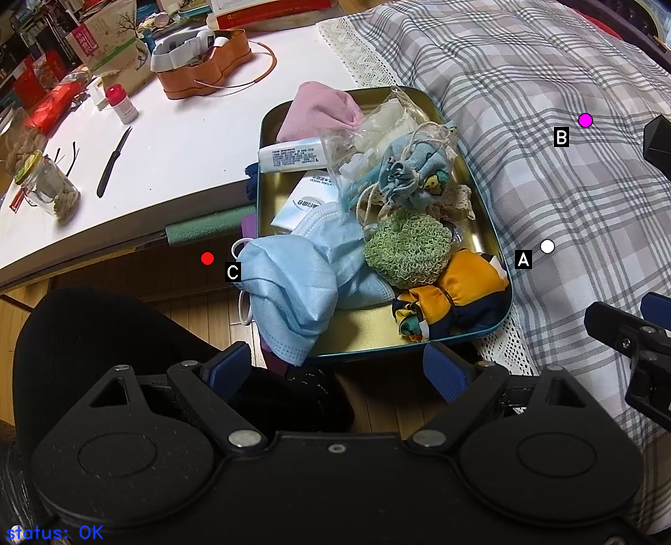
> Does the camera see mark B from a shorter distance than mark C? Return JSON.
{"answer": true}
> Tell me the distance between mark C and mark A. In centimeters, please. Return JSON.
{"answer_cm": 58.3}
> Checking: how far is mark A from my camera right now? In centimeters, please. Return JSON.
{"answer_cm": 20.5}
